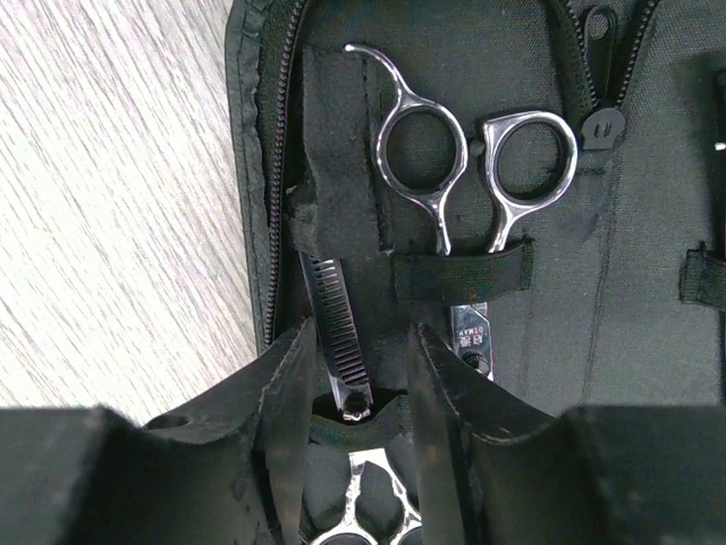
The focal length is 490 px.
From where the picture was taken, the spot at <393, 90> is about 13 cm away.
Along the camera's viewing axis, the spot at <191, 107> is 13 cm out.
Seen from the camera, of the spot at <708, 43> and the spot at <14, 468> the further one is the spot at <708, 43>.
